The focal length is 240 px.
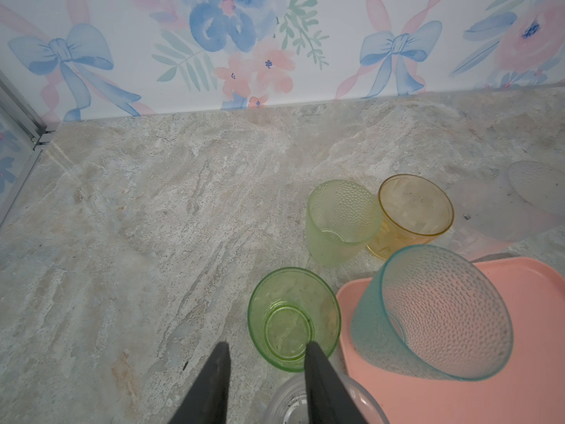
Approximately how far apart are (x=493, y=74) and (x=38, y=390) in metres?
0.86

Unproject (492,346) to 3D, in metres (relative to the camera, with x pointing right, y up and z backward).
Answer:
(0.125, -0.075, -0.148)

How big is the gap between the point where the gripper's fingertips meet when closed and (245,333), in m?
0.17

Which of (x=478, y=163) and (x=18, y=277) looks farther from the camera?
(x=478, y=163)

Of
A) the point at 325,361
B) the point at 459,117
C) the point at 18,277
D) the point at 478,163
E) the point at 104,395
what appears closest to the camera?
the point at 325,361

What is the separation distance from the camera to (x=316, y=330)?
0.24 meters

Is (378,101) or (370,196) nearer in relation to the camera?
(370,196)

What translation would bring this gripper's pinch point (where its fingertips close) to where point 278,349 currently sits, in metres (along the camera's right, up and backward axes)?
(0.002, -0.079, -0.148)

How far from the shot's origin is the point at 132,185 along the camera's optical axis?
349 mm

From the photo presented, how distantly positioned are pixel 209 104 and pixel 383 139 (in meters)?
0.33

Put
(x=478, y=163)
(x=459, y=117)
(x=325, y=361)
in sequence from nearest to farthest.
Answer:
(x=325, y=361), (x=478, y=163), (x=459, y=117)

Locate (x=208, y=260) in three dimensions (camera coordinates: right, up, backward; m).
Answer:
(-0.093, -0.057, -0.291)

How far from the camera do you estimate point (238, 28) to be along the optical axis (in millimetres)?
388

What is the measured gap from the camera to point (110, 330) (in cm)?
24.3

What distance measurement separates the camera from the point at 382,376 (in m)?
0.23

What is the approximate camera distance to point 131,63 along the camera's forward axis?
395 millimetres

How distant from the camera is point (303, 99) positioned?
0.49 m

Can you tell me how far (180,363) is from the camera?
0.23 meters

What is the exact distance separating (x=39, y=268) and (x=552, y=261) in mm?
635

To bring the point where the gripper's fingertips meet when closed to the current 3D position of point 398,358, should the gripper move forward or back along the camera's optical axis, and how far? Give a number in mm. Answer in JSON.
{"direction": "forward", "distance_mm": 64}

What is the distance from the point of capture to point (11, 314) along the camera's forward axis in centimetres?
24.5

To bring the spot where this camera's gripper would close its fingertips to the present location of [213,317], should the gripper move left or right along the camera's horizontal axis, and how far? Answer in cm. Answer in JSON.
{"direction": "left", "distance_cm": 7.1}

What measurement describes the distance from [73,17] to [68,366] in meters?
0.44

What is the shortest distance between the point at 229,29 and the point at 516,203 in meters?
0.44

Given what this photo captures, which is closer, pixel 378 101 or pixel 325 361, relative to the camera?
pixel 325 361

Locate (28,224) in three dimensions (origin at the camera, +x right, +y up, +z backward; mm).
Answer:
(-349, -16, -305)

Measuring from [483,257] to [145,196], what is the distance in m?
0.46
